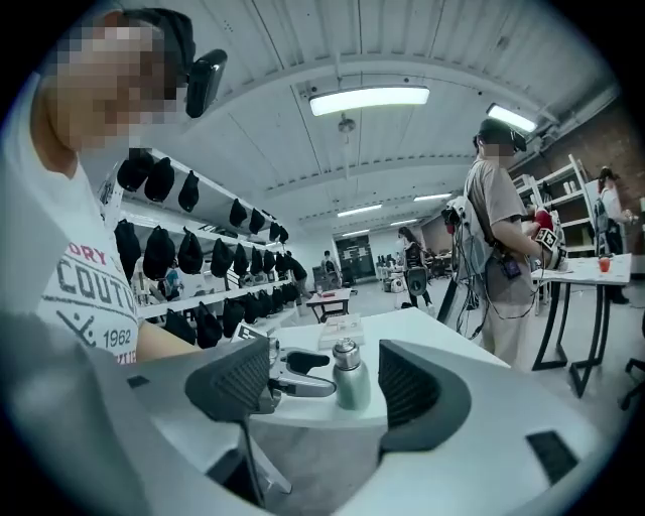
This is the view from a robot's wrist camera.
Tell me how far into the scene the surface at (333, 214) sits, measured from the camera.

The z-distance from the camera to the surface at (333, 214) is 4.39 metres.

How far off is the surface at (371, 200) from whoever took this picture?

As far as I can tell, the surface at (371, 200) is 4.12 metres from the camera.

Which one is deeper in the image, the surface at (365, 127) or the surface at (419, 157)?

Given the surface at (419, 157) and the surface at (365, 127), the farther one from the lens is the surface at (419, 157).

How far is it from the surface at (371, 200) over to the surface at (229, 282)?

The real-world distance between the surface at (371, 200) and the surface at (229, 282) is approximately 4.64 metres.

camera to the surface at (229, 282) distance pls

The depth at the surface at (229, 282) is 3.78 metres.

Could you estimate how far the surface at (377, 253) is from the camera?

The surface at (377, 253) lies at roughly 4.70 metres from the camera.

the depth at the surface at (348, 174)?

The depth of the surface at (348, 174) is 2.44 metres.

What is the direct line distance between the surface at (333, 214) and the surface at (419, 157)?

distance from the surface at (333, 214) to the surface at (419, 157) is roughly 2.67 metres

